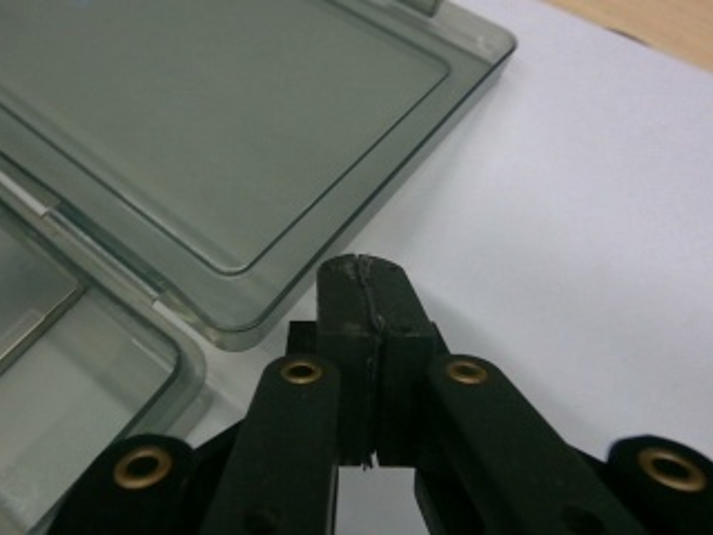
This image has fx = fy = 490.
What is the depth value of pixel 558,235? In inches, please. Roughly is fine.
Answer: 6 inches
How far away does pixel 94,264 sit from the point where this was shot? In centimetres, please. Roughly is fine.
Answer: 12 centimetres
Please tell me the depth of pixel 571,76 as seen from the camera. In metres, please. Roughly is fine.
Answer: 0.17 metres
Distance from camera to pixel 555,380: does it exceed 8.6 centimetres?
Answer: yep
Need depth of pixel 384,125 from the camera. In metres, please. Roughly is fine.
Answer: 0.16 metres
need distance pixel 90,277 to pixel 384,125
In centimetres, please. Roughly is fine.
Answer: 10 centimetres
